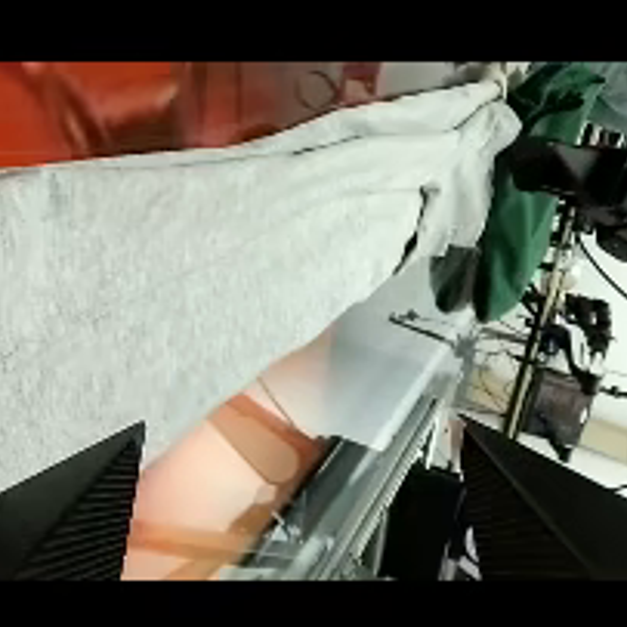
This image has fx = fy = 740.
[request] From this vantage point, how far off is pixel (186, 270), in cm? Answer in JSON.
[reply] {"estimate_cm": 33}
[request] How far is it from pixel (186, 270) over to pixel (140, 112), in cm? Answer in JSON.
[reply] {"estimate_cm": 8}
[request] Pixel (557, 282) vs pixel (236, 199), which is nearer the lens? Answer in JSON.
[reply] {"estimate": "pixel (236, 199)"}
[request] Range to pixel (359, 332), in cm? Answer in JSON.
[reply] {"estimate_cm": 61}
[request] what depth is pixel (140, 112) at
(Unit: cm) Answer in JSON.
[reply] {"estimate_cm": 28}
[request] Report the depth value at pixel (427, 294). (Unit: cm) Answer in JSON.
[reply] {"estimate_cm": 81}
